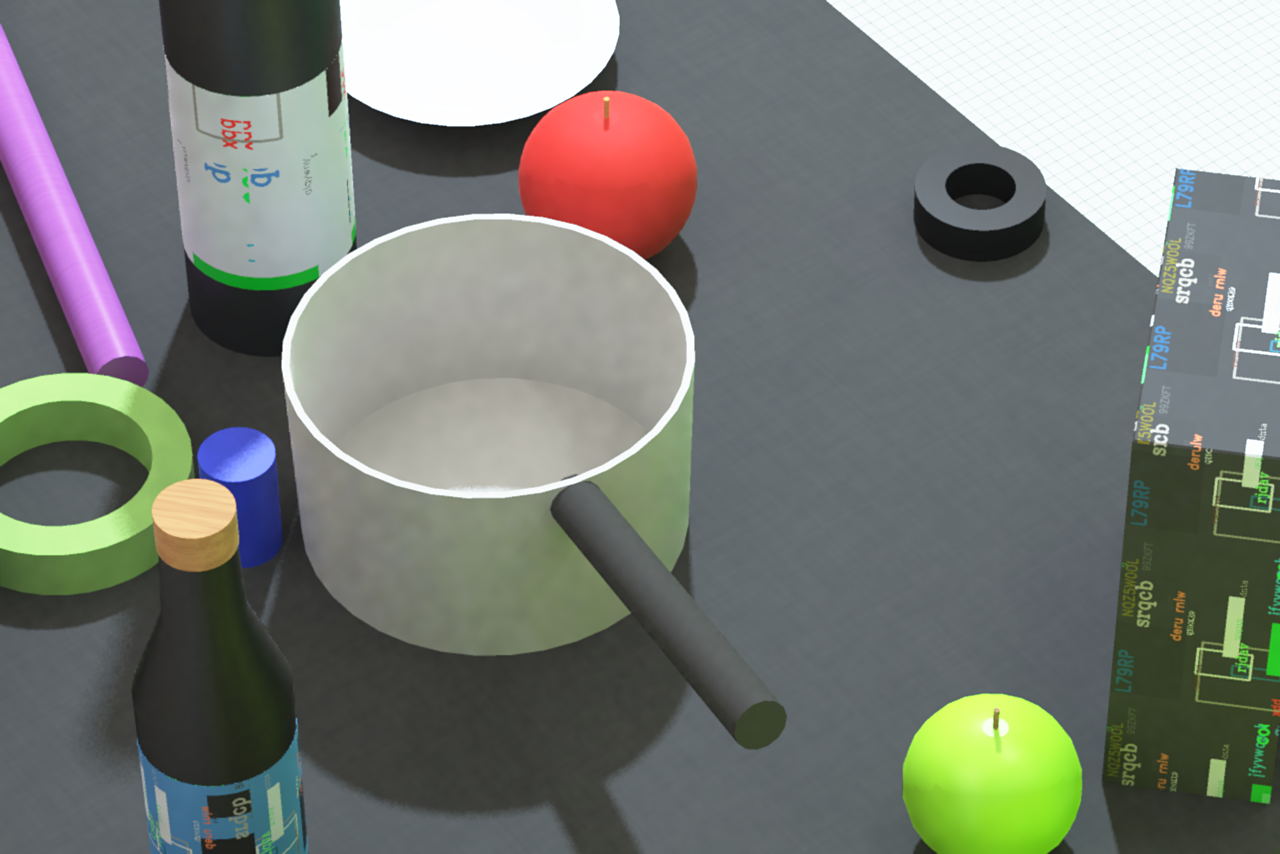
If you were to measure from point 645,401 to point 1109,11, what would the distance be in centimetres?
164.5

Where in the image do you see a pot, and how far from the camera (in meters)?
(505, 408), 2.066 meters

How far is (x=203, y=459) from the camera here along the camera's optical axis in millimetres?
1978

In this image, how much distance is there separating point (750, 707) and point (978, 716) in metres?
0.119

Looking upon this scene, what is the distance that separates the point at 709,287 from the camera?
6.977 feet

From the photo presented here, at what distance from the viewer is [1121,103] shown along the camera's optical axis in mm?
3546

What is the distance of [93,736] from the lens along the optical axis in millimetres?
1937

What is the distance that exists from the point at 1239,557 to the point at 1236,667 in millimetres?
61

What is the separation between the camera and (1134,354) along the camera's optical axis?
2.093 metres

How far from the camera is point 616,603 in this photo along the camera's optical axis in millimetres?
1972

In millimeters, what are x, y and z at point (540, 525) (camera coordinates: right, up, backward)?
(-40, -40, -1915)

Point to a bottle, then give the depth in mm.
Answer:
[214, 695], 1740 mm

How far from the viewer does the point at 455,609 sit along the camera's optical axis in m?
1.949

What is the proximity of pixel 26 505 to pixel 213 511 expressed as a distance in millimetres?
346

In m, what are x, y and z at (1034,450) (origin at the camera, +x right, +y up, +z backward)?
(0.170, -0.010, -2.051)

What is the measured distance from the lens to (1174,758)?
74.67 inches

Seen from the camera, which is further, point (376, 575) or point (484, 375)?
point (484, 375)

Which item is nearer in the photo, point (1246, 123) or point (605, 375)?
point (605, 375)

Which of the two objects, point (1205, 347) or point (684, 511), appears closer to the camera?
point (1205, 347)
